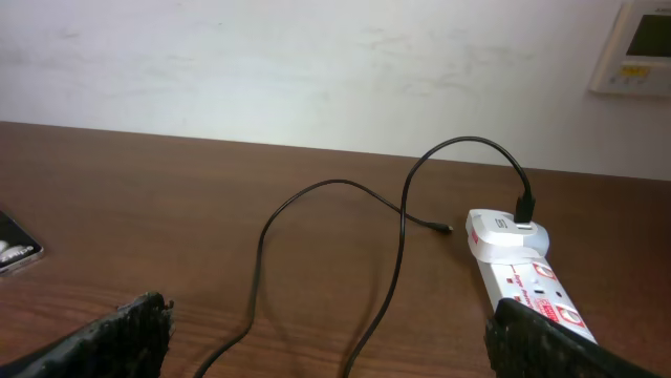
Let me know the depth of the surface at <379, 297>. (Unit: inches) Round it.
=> ~13 inches
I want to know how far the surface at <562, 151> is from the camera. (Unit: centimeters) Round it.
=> ~58 centimeters
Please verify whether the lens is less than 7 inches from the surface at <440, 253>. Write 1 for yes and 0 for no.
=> 0
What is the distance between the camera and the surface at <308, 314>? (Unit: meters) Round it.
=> ~0.31 meters
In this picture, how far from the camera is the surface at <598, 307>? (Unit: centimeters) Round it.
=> ~33 centimeters
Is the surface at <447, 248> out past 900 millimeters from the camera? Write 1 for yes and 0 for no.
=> 0
